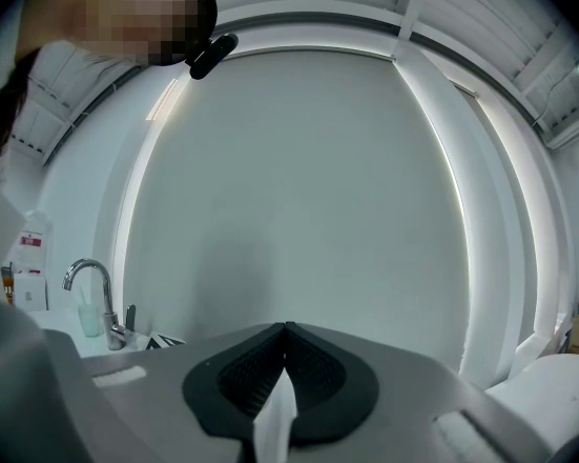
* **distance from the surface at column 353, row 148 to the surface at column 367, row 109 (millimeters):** 298
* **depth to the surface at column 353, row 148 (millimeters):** 589
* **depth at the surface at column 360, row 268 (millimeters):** 490
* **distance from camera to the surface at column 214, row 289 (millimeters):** 486
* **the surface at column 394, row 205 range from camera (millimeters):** 532
